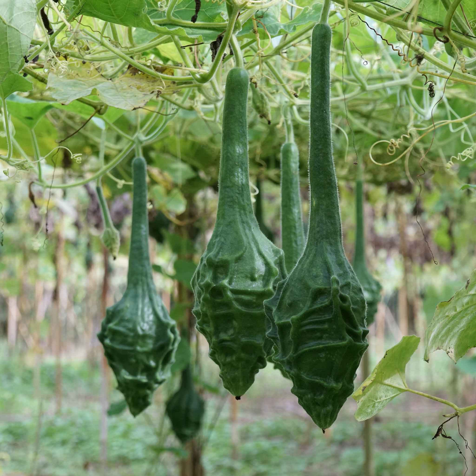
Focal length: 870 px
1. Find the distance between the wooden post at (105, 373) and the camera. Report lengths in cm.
It's 334.5 cm away.
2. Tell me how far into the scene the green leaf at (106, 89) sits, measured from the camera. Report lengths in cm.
Roughly 99.2 cm.
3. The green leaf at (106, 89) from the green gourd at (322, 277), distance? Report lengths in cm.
approx 38.4 cm
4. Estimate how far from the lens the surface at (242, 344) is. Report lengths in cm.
Around 80.3 cm.
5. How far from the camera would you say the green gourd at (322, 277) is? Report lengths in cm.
The green gourd at (322, 277) sits about 75.2 cm away.
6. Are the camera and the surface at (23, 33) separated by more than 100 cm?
no
